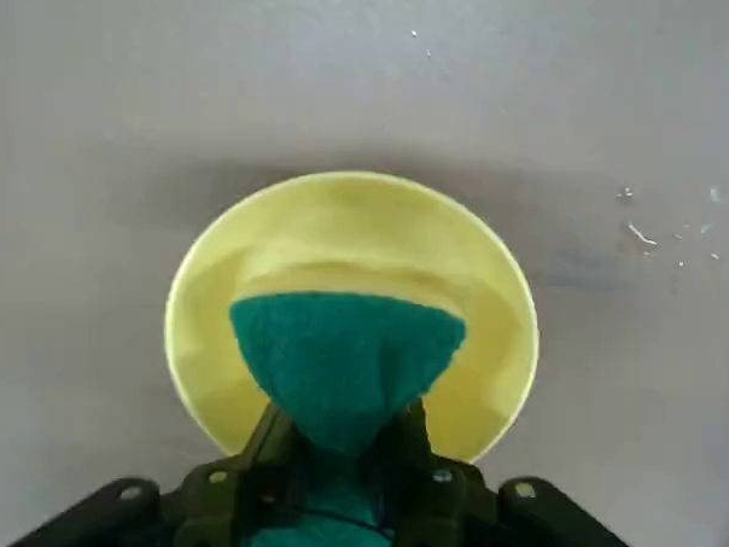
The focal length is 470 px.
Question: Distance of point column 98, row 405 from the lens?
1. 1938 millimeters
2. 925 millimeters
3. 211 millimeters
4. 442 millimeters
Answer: 3

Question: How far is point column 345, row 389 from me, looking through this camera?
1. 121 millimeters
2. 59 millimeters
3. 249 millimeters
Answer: 1

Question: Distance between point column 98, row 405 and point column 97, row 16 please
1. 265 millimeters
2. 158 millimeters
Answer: 2

